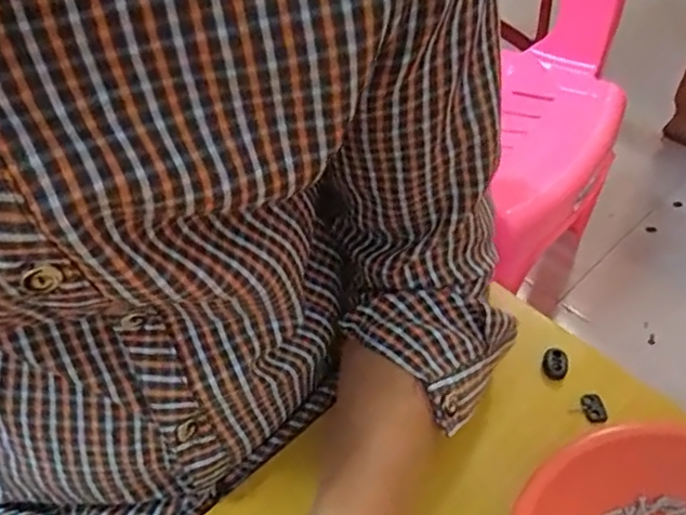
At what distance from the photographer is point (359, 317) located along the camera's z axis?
1.147 feet

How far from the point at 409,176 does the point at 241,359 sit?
11.9 cm

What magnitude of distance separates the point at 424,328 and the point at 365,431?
0.211 feet

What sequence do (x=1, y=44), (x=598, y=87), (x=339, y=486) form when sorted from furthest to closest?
1. (x=598, y=87)
2. (x=339, y=486)
3. (x=1, y=44)

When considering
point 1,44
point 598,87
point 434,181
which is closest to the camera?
point 1,44

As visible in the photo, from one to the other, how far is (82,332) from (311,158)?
14.3 cm

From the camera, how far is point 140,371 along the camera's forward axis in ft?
0.992

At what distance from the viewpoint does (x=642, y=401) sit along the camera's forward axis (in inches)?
15.05

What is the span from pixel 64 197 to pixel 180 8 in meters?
0.065

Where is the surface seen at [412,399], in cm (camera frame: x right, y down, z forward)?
(3.3, 6.8, 31.0)

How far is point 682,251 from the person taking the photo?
1.126 m

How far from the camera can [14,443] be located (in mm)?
314

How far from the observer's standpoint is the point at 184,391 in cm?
30.3

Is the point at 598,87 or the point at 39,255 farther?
the point at 598,87

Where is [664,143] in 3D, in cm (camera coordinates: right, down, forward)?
(62.5, -22.2, 125.8)

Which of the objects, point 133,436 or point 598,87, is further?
point 598,87

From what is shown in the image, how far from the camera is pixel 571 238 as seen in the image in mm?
1100

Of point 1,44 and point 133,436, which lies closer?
point 1,44

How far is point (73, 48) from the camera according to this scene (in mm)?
185

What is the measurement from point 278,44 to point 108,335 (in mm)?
170

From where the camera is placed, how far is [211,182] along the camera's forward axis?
0.215m

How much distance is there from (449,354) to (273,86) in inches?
6.95

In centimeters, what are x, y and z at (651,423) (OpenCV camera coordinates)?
(17.7, 9.5, 37.1)
